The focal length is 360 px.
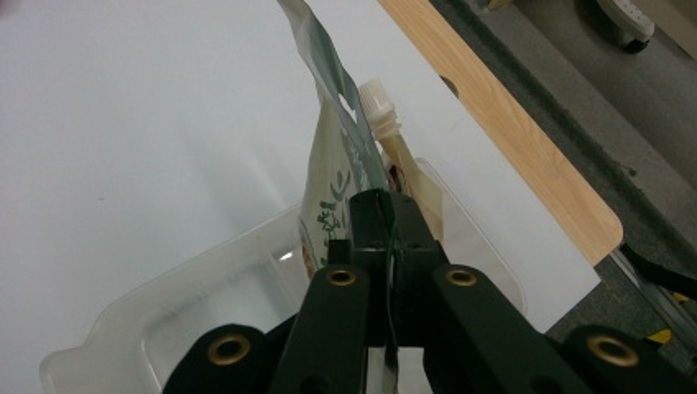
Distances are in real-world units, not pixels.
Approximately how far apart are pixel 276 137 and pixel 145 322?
18.3 centimetres

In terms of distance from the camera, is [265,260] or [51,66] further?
[51,66]

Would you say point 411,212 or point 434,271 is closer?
point 434,271

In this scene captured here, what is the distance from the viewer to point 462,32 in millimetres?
1355

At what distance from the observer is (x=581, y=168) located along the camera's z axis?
119.7cm

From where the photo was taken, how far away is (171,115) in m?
0.321

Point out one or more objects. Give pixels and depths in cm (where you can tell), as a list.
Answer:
- white cap (378, 105): 17.1 cm
- white-and-green pouch (337, 176)
- clear plastic bin (204, 299)

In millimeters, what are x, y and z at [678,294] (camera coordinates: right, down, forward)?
(990, 295, 1065)

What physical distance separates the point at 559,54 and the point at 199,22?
1.475 meters

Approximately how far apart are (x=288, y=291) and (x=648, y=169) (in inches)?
58.15

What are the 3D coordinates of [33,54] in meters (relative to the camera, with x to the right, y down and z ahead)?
(-0.283, -0.128, 0.320)

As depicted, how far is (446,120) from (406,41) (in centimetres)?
11.1

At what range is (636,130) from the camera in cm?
131.0

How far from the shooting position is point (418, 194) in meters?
0.159

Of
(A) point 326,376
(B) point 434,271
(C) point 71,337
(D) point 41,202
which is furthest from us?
(D) point 41,202

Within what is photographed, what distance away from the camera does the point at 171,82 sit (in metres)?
0.334

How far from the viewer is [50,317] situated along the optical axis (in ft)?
0.804

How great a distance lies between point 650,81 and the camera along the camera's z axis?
4.695 ft
